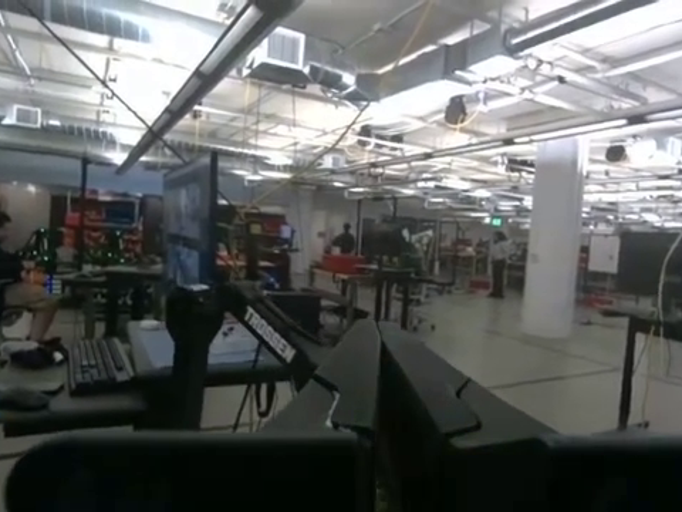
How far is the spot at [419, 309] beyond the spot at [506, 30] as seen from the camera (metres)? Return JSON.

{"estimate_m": 2.24}

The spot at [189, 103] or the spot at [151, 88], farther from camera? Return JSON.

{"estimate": "spot at [151, 88]"}

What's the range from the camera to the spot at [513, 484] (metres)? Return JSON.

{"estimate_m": 0.04}

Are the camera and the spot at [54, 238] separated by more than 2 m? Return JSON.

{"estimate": true}

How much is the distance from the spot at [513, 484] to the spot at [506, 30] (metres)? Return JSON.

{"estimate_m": 3.81}

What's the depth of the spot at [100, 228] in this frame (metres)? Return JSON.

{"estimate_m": 4.39}

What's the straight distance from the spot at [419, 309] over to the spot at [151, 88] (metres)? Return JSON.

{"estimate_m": 3.73}

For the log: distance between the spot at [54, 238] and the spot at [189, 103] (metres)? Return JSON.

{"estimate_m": 1.95}

